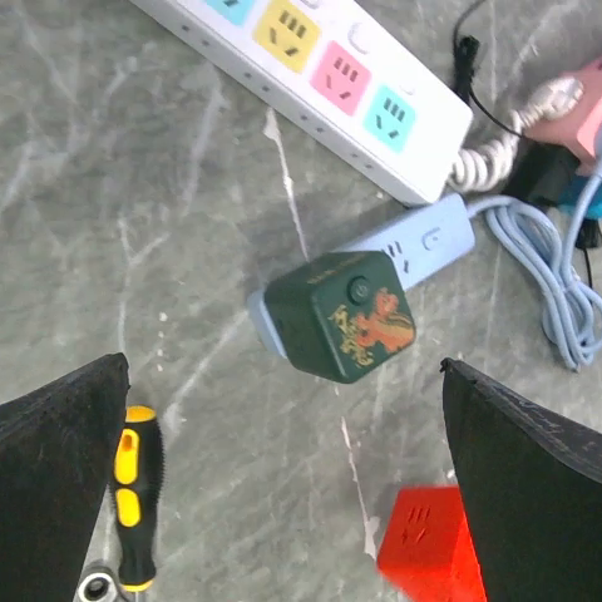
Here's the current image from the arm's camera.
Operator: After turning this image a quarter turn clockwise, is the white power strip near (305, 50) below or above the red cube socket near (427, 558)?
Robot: Above.
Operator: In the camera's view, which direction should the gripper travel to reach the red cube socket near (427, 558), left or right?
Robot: Right.
